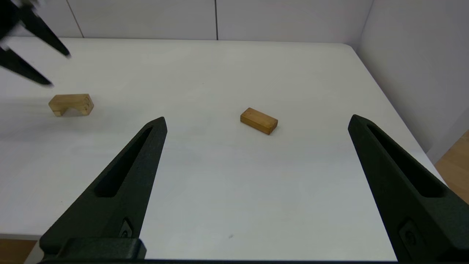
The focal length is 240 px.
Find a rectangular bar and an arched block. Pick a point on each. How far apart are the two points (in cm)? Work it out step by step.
Rectangular bar: at (258, 120), depth ≈ 39.9 cm
Arched block: at (71, 105), depth ≈ 41.4 cm
Gap across the image ≈ 32.9 cm
Depth gap = 41.4 - 39.9 = 1.5 cm
Distance = √(gap across the image² + depth gap²) = √(32.9² + 1.5²) = 32.9 cm
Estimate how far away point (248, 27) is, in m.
0.641
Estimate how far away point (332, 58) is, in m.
0.597
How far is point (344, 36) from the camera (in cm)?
64.6
